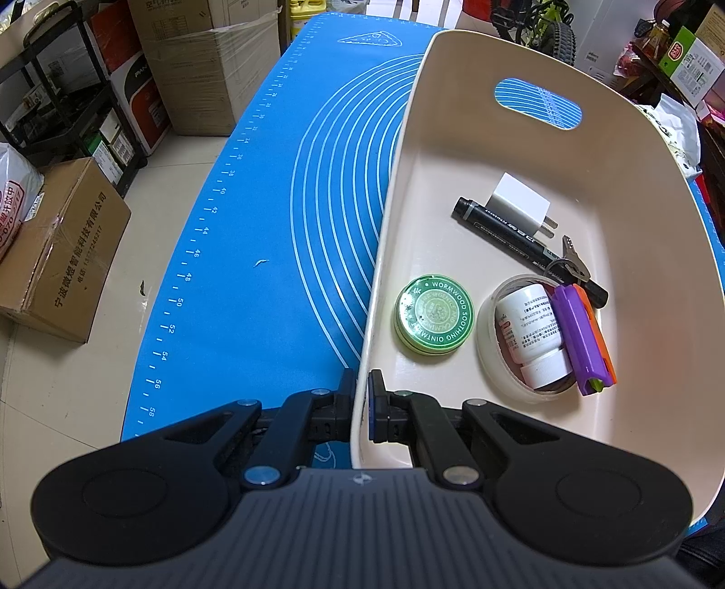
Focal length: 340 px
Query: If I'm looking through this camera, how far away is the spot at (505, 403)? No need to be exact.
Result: ~8 inches
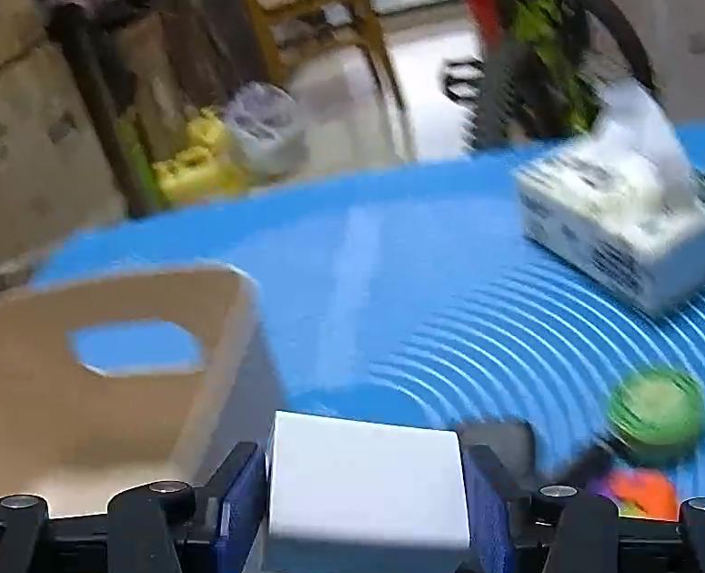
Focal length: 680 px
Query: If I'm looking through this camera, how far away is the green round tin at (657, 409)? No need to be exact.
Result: ~11 inches
